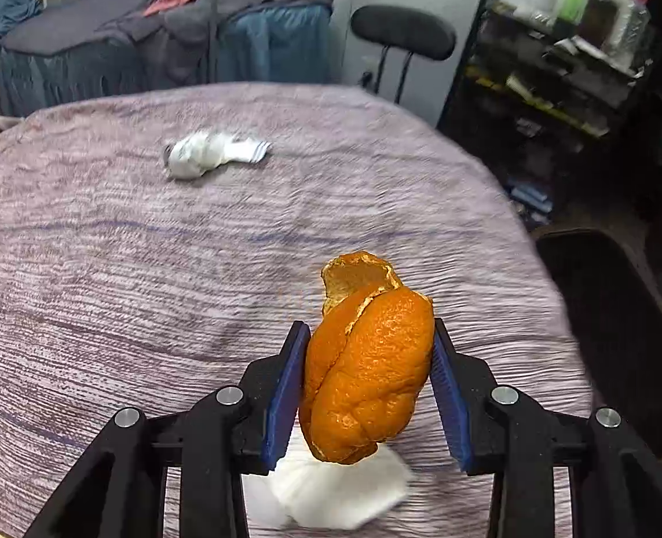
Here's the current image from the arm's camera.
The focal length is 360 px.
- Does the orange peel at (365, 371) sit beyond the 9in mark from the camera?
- no
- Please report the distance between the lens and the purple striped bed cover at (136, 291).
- 8.4in
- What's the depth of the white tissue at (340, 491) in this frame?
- 5.5in
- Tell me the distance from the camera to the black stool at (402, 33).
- 31.0in
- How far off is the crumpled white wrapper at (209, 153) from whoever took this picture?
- 9.9in
